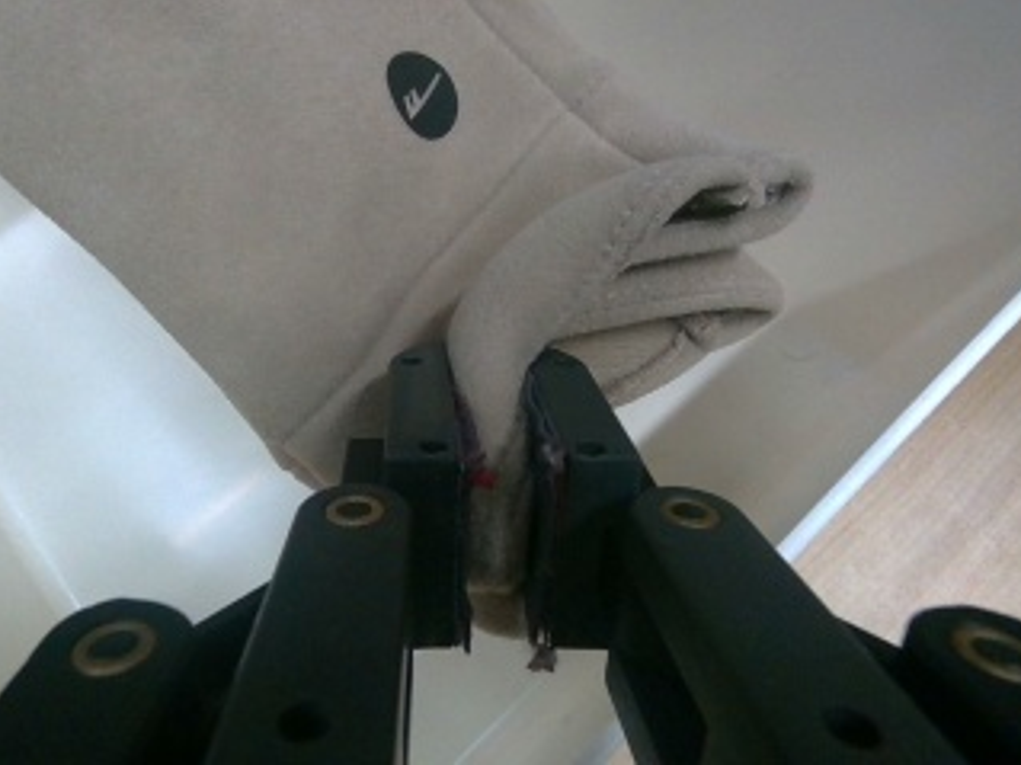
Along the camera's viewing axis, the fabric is 5 inches out.
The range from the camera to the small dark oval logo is 5 inches.
